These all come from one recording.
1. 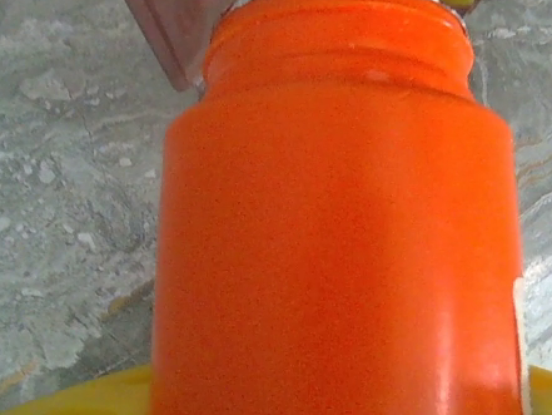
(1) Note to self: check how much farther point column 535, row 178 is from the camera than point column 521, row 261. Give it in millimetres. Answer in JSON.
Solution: {"estimate_mm": 82}
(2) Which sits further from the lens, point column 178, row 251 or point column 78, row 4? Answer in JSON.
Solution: {"estimate": "point column 78, row 4"}
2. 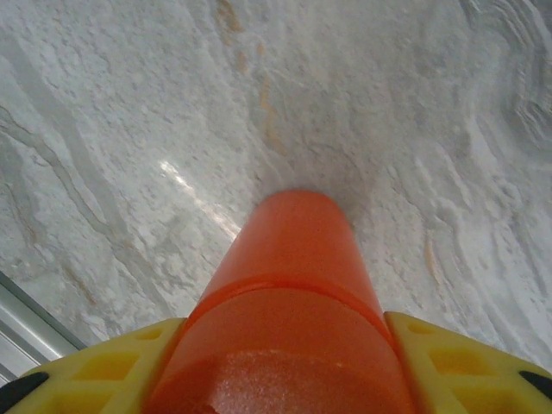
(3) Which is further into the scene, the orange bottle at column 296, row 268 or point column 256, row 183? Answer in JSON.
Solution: {"estimate": "point column 256, row 183"}
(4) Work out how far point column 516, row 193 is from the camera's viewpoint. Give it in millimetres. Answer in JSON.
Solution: {"estimate_mm": 143}
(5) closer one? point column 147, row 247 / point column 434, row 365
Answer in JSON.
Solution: {"estimate": "point column 434, row 365"}
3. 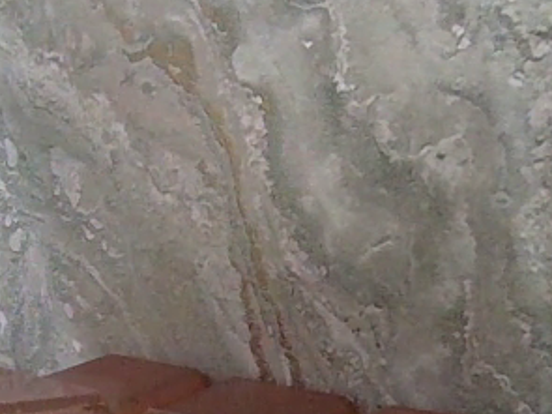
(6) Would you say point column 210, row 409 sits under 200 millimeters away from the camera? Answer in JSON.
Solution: {"estimate": true}
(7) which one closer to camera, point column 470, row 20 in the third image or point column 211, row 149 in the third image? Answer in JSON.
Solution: {"estimate": "point column 470, row 20 in the third image"}
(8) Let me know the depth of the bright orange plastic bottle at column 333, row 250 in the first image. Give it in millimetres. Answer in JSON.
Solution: {"estimate_mm": 56}
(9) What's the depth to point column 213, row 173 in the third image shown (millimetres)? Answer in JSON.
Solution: {"estimate_mm": 121}
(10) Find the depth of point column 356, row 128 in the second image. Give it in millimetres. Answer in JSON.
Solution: {"estimate_mm": 145}
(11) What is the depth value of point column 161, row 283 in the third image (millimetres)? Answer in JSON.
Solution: {"estimate_mm": 132}
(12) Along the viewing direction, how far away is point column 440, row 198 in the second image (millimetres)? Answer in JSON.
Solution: {"estimate_mm": 148}
